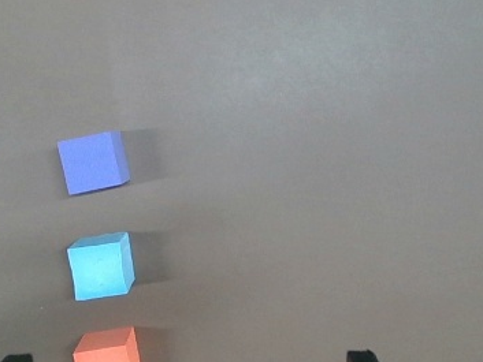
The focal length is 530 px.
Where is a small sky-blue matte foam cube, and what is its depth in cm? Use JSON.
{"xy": [103, 269], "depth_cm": 57.9}
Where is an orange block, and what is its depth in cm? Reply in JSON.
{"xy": [106, 354], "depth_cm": 60.0}
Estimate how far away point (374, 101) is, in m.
0.632
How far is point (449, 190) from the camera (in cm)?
64.3
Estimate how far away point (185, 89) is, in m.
0.630
